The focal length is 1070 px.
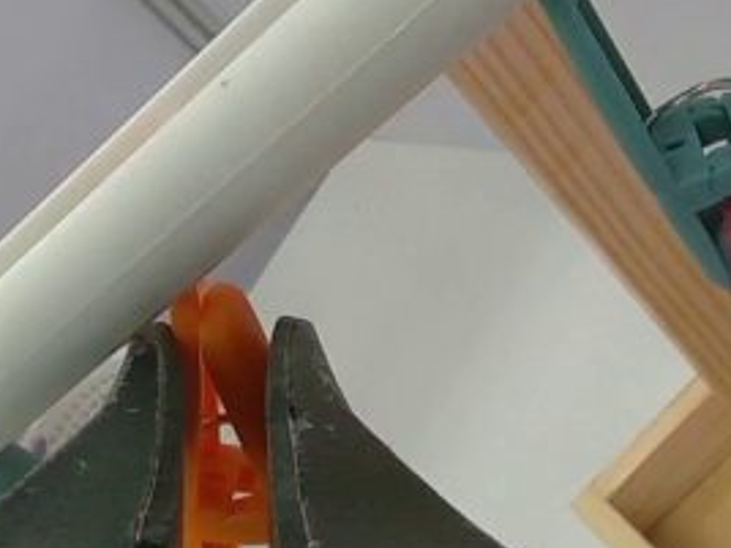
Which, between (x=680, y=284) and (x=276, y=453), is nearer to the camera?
(x=276, y=453)

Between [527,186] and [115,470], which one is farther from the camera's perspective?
[527,186]

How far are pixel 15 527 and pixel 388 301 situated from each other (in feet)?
2.557

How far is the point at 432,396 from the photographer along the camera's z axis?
2.528 ft

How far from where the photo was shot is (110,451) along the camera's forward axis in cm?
9.8

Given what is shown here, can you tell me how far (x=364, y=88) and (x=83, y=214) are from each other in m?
0.038

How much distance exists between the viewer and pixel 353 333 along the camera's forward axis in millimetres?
862

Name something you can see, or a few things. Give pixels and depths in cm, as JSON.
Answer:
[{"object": "orange clip", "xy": [227, 423], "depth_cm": 13.8}]

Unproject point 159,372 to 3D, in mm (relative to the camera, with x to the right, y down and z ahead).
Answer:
(-23, 11, 121)

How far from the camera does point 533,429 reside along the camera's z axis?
2.299ft

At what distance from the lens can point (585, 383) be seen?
2.293 feet

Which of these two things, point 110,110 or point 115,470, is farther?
point 110,110

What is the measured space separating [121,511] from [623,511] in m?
0.541

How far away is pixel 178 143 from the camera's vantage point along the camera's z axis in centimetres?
12.4

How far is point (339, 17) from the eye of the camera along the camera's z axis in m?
0.119

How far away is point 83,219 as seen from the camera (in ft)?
0.424

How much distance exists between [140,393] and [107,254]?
0.023m

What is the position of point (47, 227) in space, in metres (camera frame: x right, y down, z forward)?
(-0.042, -0.006, 0.137)
